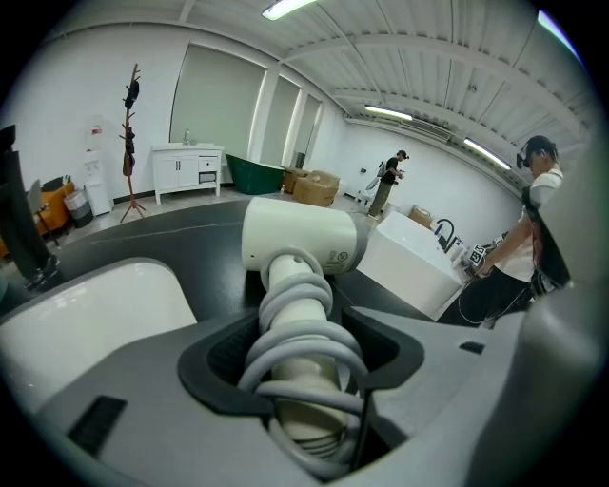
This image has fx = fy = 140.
Quick one: depth of point column 418, row 207? Use m. Round it.
Answer:
3.4
how far away is point column 323, row 189 from the camera in this shot
Use m. Round it.
Answer:
2.7
how far away is point column 291, row 153 from point column 418, row 207
Use m. Round it.
Answer:
3.8
How far apart, point to point, are point column 360, row 152 and point column 280, row 194? Use m. Round it.
Answer:
3.3
What distance is point column 284, row 114 from the camera at? Use m. Round it.
Answer:
2.6
